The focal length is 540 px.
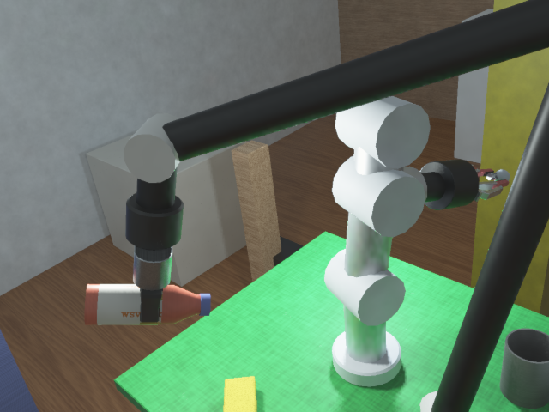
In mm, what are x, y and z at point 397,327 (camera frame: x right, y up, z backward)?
(254, -250, -1111)

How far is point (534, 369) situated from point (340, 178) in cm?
43.8

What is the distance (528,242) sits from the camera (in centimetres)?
57.3

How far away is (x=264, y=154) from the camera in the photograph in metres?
2.13

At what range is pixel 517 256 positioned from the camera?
58.2 centimetres

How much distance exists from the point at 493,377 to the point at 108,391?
162.3 cm

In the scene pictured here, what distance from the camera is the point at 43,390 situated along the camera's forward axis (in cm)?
217.1

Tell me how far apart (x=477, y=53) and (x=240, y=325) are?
2.718ft

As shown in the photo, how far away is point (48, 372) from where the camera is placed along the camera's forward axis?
7.407ft

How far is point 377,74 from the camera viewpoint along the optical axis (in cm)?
51.4

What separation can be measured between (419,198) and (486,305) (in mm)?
226

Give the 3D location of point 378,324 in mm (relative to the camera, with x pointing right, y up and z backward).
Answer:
(179, -204, -927)

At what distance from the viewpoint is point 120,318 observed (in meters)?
0.69

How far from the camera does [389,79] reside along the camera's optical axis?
1.681ft

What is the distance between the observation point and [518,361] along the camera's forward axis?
876mm

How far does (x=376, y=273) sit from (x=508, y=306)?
29.3 centimetres

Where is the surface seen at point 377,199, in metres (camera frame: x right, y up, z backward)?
(0.148, 0.009, -0.771)
